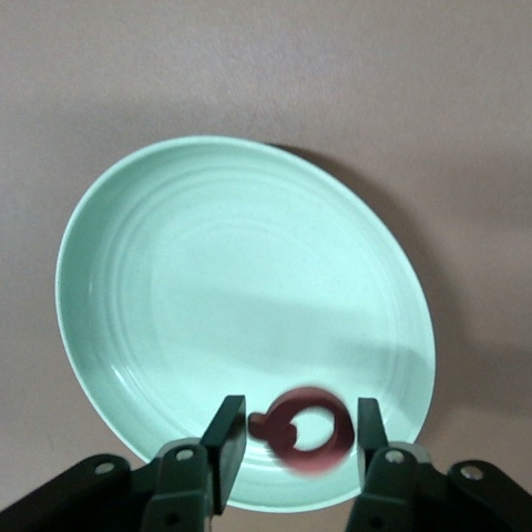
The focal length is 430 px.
the blurred red letter seen at x=307, y=433, width
(1) 3.2 cm
(2) 1.7 cm
1
how far away is the mint plate seen at x=225, y=287 from the camera in this shot
(1) 4.4 cm
(2) 13.1 cm
(3) 22.6 cm
(4) 7.5 cm
3
I want to know how far the mint plate seen at x=225, y=287 is from the blurred red letter seen at x=307, y=433.
(1) 9.1 cm
(2) 33.3 cm
(3) 4.8 cm
(4) 17.4 cm
1
What distance is the blurred red letter seen at x=307, y=433 from the camera at?
(1) 50.0 cm
(2) 107.1 cm
(3) 23.4 cm
(4) 229.2 cm
3
